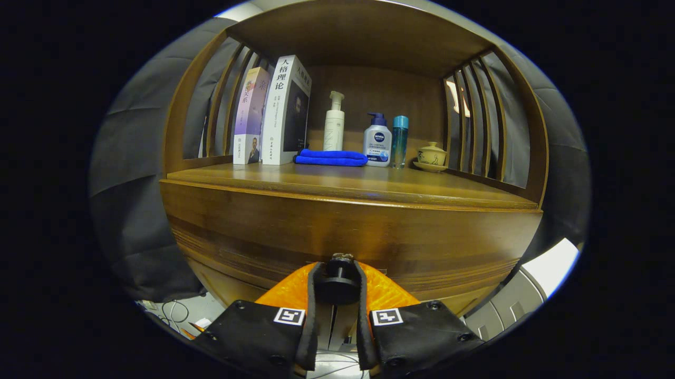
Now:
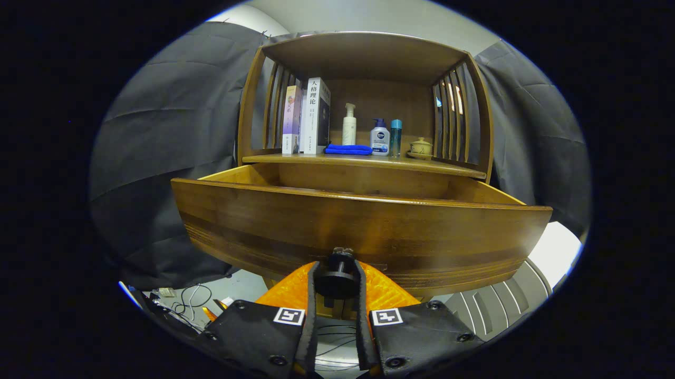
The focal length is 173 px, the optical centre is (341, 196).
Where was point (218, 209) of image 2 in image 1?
moved
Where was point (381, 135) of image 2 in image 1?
[379, 136]
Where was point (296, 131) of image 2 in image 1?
[255, 130]
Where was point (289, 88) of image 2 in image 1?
[250, 71]
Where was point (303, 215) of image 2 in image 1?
moved
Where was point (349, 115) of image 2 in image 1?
[335, 107]
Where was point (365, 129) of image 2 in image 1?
[357, 128]
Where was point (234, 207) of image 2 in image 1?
moved
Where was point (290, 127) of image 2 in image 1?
[245, 124]
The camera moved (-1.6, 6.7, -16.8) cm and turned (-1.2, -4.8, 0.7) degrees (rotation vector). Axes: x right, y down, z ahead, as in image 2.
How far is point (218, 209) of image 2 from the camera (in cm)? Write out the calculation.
In image 1: it moved, so can't triangulate
Depth by eye ~ 14.9 cm
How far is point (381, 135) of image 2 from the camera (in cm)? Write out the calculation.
In image 1: (379, 136)
Lens distortion: too large to triangulate
Depth by eye ~ 50.1 cm
